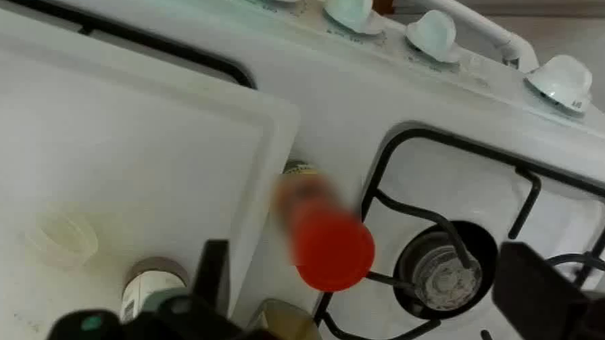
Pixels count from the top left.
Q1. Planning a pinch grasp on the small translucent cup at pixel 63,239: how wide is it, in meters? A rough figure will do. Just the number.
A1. 0.04

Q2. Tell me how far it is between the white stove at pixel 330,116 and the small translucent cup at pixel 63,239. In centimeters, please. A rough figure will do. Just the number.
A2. 19

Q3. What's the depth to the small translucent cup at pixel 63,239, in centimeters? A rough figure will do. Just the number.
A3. 32

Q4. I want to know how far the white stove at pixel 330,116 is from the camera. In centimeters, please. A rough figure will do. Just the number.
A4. 34

